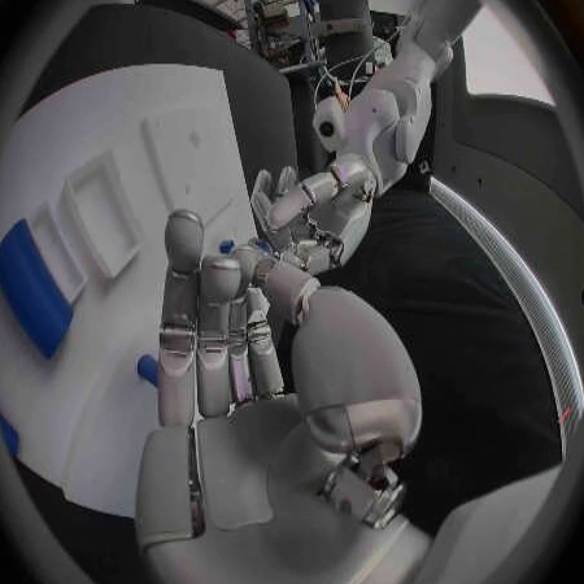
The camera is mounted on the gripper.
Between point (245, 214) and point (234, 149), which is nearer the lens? Point (234, 149).
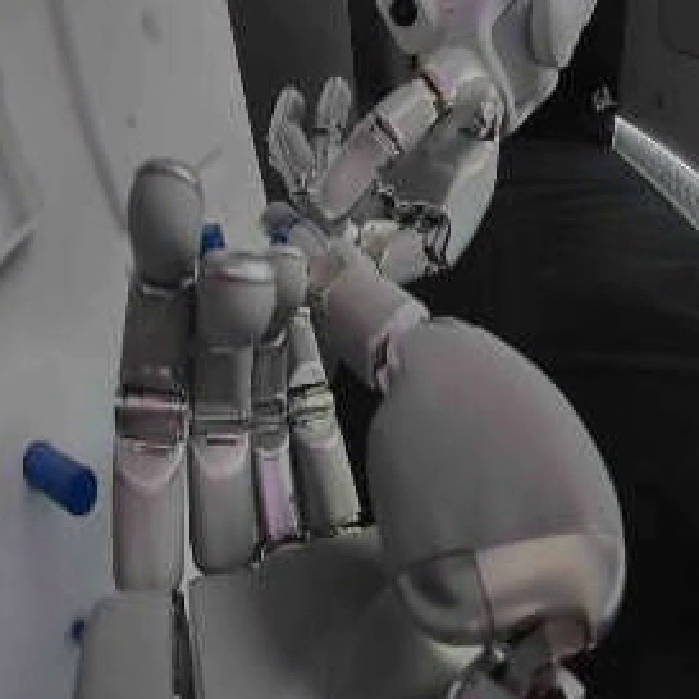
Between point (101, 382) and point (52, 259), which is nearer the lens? Point (52, 259).
